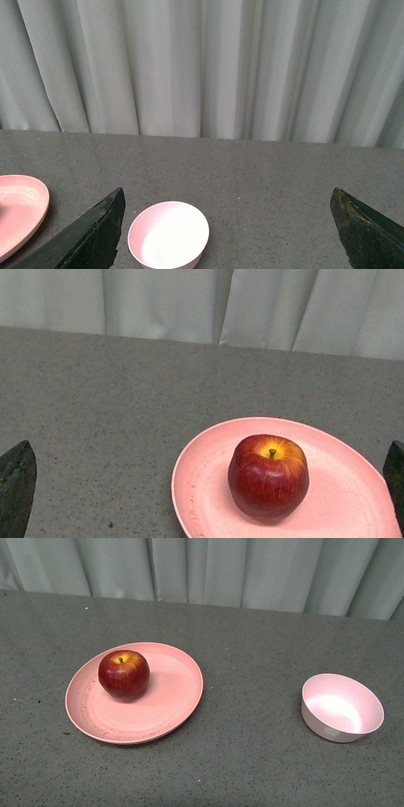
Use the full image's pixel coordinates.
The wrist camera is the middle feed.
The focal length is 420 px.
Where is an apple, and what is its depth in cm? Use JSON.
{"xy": [268, 476], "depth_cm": 37.5}
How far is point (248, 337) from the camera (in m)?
0.718
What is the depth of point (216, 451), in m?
0.483
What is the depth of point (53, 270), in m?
0.694
